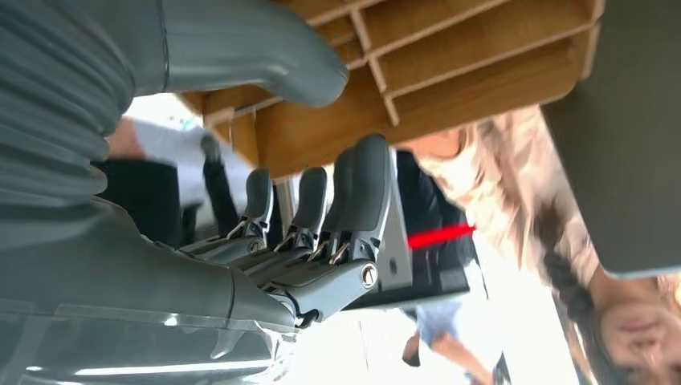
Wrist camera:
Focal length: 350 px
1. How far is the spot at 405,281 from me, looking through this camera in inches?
40.5 inches
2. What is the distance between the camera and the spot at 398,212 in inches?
44.0 inches
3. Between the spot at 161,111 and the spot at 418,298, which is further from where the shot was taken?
the spot at 418,298
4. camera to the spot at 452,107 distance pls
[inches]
7.7 inches
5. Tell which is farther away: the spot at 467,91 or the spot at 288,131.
the spot at 288,131
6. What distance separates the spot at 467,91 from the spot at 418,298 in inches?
35.1 inches
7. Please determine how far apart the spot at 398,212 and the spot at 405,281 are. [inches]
8.7 inches
